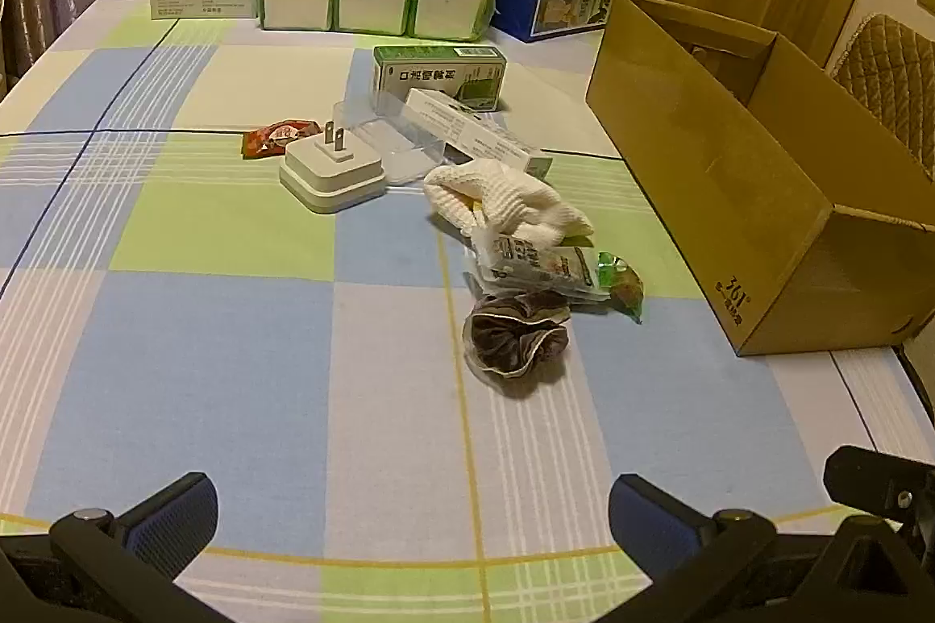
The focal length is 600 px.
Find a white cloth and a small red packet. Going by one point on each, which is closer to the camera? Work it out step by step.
White cloth: pixel (517, 205), depth ~ 37.8 cm
Small red packet: pixel (262, 143), depth ~ 45.7 cm
Compare the depths: 37.8 < 45.7
Answer: white cloth
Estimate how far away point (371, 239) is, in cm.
40.2
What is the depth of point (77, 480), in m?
0.261
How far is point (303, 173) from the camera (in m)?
0.409
